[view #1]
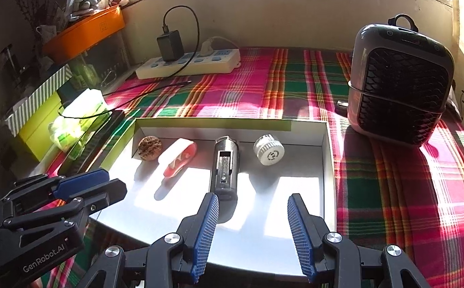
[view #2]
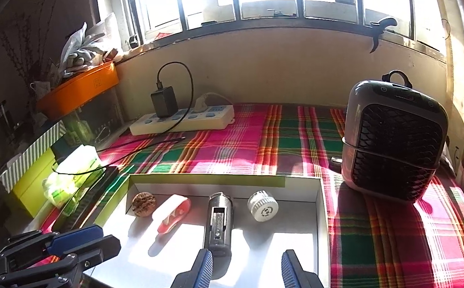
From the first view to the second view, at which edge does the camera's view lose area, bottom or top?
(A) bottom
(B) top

A

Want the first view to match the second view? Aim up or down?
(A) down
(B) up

B

